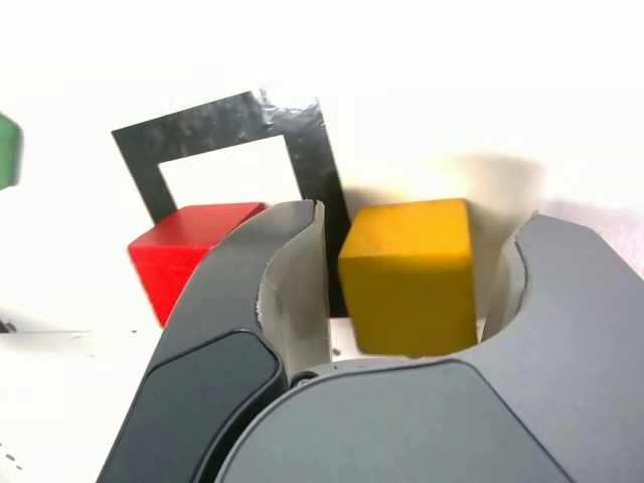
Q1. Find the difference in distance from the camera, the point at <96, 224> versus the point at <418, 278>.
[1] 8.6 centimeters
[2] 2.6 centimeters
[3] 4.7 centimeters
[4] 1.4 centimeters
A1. 1

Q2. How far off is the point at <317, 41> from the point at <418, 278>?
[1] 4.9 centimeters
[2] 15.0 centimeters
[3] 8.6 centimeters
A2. 3

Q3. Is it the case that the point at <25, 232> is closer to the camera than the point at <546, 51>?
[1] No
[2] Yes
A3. 1

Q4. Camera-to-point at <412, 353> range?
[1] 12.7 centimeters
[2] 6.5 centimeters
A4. 1

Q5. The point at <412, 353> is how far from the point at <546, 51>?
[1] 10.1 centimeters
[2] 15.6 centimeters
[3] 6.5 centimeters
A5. 1

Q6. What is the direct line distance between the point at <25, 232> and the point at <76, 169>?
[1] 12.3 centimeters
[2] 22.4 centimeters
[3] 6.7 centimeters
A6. 3

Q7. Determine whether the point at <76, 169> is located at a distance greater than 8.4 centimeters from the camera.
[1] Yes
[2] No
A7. 1

